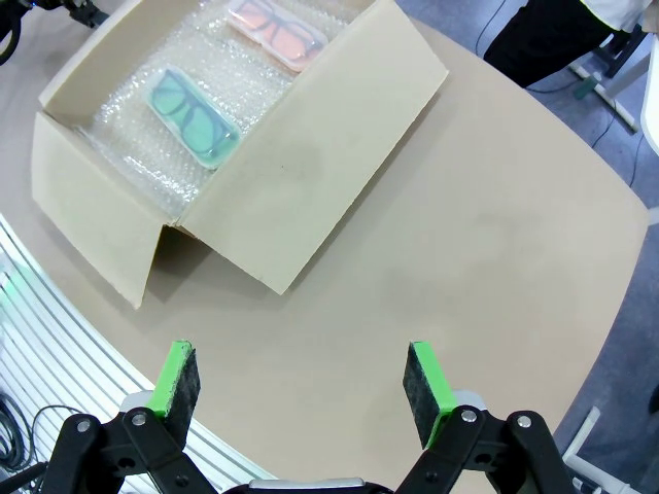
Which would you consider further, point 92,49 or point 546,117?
point 546,117

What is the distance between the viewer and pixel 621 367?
3.941ft

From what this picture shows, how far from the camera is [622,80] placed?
1239mm

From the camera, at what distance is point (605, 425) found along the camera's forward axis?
45.82 inches

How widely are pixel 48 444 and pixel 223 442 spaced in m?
0.279

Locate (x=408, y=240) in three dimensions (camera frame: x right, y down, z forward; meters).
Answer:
(0.087, -0.015, 0.408)

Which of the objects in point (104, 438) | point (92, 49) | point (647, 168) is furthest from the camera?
point (647, 168)

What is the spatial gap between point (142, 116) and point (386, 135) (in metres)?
0.309

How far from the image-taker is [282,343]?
0.391 meters

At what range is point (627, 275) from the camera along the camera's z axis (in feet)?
1.345

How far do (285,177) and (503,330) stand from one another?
0.295m

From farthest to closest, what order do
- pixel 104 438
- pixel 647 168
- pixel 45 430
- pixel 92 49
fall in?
1. pixel 647 168
2. pixel 45 430
3. pixel 92 49
4. pixel 104 438

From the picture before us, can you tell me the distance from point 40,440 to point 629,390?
6.393 ft

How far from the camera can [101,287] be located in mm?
401

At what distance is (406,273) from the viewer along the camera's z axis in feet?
1.321

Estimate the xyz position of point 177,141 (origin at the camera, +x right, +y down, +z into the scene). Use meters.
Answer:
(-0.185, -0.137, 0.415)

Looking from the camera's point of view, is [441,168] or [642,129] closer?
[441,168]

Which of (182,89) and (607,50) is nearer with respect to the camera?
(182,89)

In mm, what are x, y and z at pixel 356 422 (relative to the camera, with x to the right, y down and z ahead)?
(29, 183, 379)

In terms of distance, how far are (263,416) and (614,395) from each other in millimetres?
1577

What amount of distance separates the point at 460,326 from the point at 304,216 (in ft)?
0.688

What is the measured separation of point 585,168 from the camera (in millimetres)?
431

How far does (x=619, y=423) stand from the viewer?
1166mm
